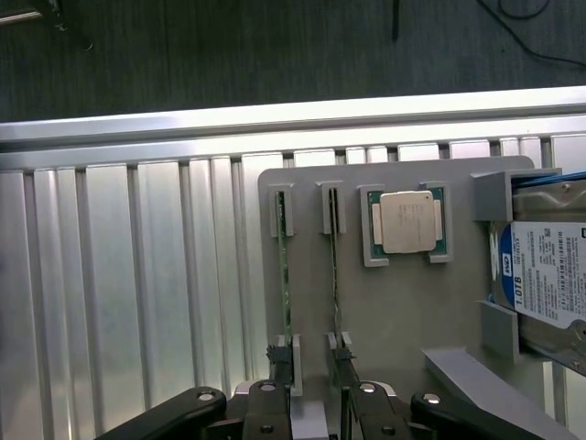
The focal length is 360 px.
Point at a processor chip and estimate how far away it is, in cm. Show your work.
Location: (407, 211)
Edge pixels: (407, 191), (410, 252)
Span in pixels = √((410 − 407)² + (252 − 191)²) = 61 px
Real span ≈ 4.3 cm
Depth = focal length × real span / span in pixels = 360 × 4.3 / 61 = 25.4 cm
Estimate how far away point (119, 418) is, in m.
0.274
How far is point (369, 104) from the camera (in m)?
0.276
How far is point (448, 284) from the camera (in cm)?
26.8
